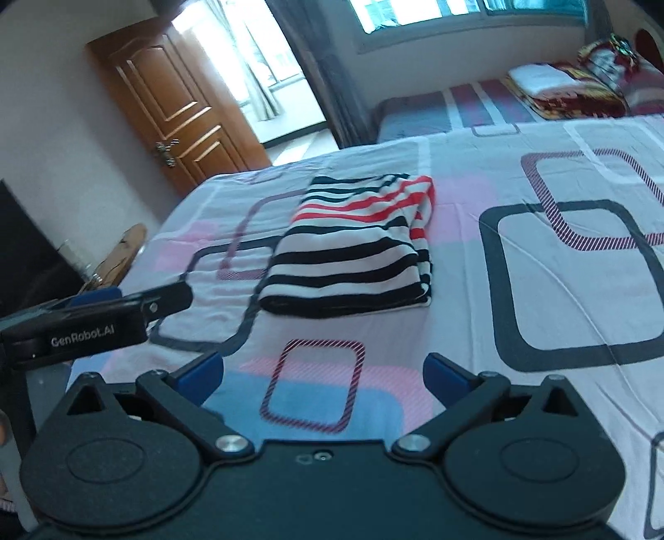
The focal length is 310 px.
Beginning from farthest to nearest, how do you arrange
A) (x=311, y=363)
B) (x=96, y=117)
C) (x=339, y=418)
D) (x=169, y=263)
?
(x=96, y=117) → (x=169, y=263) → (x=311, y=363) → (x=339, y=418)

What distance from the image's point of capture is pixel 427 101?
155.9 cm

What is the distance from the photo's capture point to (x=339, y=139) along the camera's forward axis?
79.38 inches

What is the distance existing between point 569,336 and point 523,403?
0.768 feet

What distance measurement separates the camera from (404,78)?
1.645 metres

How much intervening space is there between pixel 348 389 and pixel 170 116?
2.141 meters

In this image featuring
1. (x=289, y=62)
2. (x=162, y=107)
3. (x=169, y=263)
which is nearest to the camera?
(x=169, y=263)

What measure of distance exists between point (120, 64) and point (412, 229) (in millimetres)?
2125

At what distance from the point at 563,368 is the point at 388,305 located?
0.660 feet

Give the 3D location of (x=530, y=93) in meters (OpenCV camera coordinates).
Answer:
(0.946, -0.870, 1.003)

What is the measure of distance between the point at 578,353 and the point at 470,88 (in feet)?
6.247

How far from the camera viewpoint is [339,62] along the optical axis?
162.6 centimetres

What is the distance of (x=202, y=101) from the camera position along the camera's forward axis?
192.4 centimetres

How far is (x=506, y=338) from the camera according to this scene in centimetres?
25.8

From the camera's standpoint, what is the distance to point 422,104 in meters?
1.548

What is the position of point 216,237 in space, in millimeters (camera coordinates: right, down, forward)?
(-241, -95, 642)

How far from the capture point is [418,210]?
0.410 meters

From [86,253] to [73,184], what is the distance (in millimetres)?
412

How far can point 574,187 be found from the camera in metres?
0.334

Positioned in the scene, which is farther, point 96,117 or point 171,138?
point 171,138

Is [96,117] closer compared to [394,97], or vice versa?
[96,117]

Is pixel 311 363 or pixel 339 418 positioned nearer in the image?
pixel 339 418

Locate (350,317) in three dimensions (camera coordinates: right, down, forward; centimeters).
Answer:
(2.7, 4.2, 36.0)
